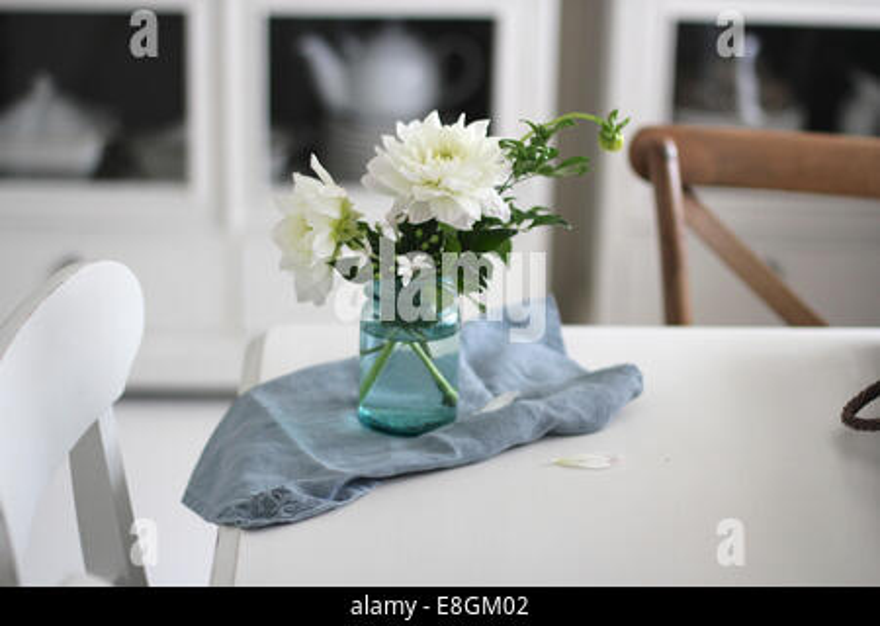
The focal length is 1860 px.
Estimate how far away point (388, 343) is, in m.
1.609
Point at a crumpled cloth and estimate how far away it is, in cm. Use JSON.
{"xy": [349, 460], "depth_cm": 154.4}
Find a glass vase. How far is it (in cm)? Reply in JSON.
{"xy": [409, 357], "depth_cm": 161.6}
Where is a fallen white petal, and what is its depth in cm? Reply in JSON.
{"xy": [587, 460], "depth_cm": 156.5}
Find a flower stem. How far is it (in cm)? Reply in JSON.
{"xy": [437, 374], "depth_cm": 161.4}
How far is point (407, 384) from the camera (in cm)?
161.3
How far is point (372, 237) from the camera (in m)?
1.560
